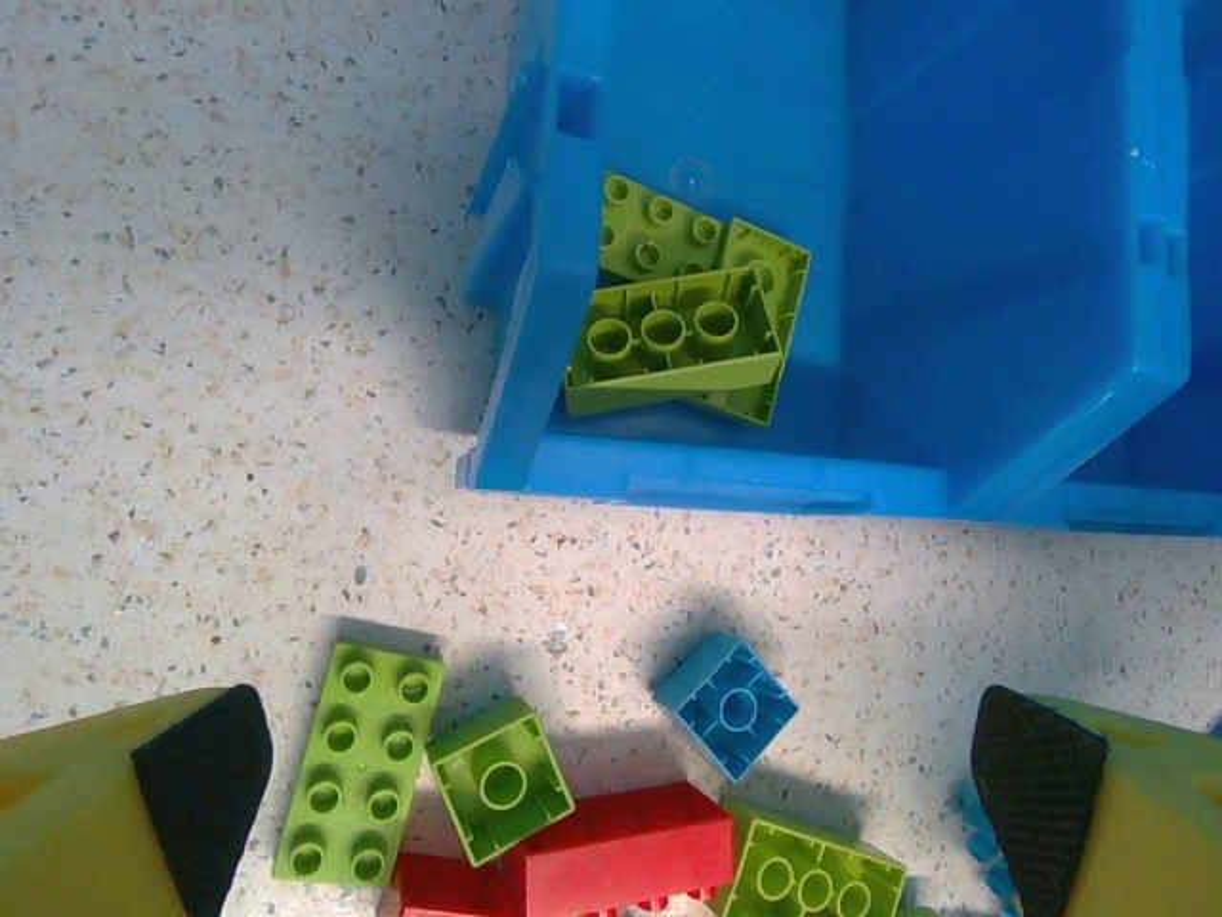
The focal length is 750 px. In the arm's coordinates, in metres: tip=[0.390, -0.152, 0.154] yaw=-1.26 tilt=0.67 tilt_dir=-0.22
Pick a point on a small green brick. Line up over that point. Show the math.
Small green brick: at (501, 774)
Where the gripper would land: (448, 612)
Gap right in the picture ≈ 0.014 m
Gap up in the picture ≈ -0.044 m
Picture right, in the arm's axes = (cos(yaw), sin(yaw)) = (cos(-1.26), sin(-1.26)) = (0.306, -0.952)
Picture up, in the arm's axes = (-sin(yaw), cos(yaw)) = (0.952, 0.306)
Move = gap right × picture right + gap up × picture up = 0.014 × (0.306, -0.952) + (-0.044) × (0.952, 0.306) = (-0.038, -0.027) m
New position = tip + move = (0.390, -0.152) + (-0.038, -0.027) = (0.352, -0.179) m
Distance to move = √((-0.038)² + (-0.027)²) = 0.047 m
Lined up before moving (within 0.02 m)? 0.047 ≥ 0.02, so no
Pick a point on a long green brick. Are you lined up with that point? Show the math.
Long green brick: at (358, 763)
Where the gripper would land: (448, 612)
Gap right in the picture ≈ -0.025 m
Gap up in the picture ≈ -0.039 m
Picture right, in the arm's axes = (cos(yaw), sin(yaw)) = (cos(-1.26), sin(-1.26)) = (0.306, -0.952)
Picture up, in the arm's axes = (-sin(yaw), cos(yaw)) = (0.952, 0.306)
Move = gap right × picture right + gap up × picture up = -0.025 × (0.306, -0.952) + (-0.039) × (0.952, 0.306) = (-0.045, 0.012) m
New position = tip + move = (0.390, -0.152) + (-0.045, 0.012) = (0.345, -0.140) m
Distance to move = √((-0.045)² + 0.012²) = 0.047 m
Lined up (within 0.02 m)? 0.047 ≥ 0.02, so no
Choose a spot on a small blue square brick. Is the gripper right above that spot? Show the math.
Small blue square brick: at (726, 705)
Where the gripper would land: (448, 612)
Gap right in the picture ≈ 0.087 m
Gap up in the picture ≈ -0.031 m
Picture right, in the arm's axes = (cos(yaw), sin(yaw)) = (cos(-1.26), sin(-1.26)) = (0.306, -0.952)
Picture up, in the arm's axes = (-sin(yaw), cos(yaw)) = (0.952, 0.306)
Move = gap right × picture right + gap up × picture up = 0.087 × (0.306, -0.952) + (-0.031) × (0.952, 0.306) = (-0.003, -0.092) m
New position = tip + move = (0.390, -0.152) + (-0.003, -0.092) = (0.387, -0.244) m
Distance to move = √((-0.003)² + (-0.092)²) = 0.092 m
Lined up (within 0.02 m)? 0.092 ≥ 0.02, so no
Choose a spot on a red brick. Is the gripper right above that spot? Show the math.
Red brick: at (594, 862)
Where the gripper would land: (448, 612)
Gap right in the picture ≈ 0.037 m
Gap up in the picture ≈ -0.065 m
Picture right, in the arm's axes = (cos(yaw), sin(yaw)) = (cos(-1.26), sin(-1.26)) = (0.306, -0.952)
Picture up, in the arm's axes = (-sin(yaw), cos(yaw)) = (0.952, 0.306)
Move = gap right × picture right + gap up × picture up = 0.037 × (0.306, -0.952) + (-0.065) × (0.952, 0.306) = (-0.051, -0.055) m
New position = tip + move = (0.390, -0.152) + (-0.051, -0.055) = (0.339, -0.207) m
Distance to move = √((-0.051)² + (-0.055)²) = 0.075 m
Lined up (within 0.02 m)? 0.075 ≥ 0.02, so no
